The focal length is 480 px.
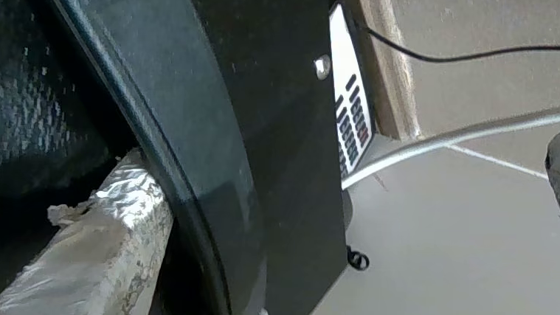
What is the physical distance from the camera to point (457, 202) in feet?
1.42

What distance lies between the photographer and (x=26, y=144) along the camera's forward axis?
0.318ft

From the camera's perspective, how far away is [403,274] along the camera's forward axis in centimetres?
42.4

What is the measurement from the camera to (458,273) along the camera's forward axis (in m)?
0.40

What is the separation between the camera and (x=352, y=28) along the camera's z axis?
362mm

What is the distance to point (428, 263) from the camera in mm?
417

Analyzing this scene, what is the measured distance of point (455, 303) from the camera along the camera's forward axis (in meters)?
0.39

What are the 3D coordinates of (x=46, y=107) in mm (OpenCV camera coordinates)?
(-45, -10, 97)

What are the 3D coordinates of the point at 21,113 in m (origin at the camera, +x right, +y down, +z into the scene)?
(-0.048, -0.008, 0.094)

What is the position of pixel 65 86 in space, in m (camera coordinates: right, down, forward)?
(-0.042, -0.014, 0.099)

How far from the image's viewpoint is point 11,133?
9.4 cm

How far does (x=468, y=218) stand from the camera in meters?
0.42
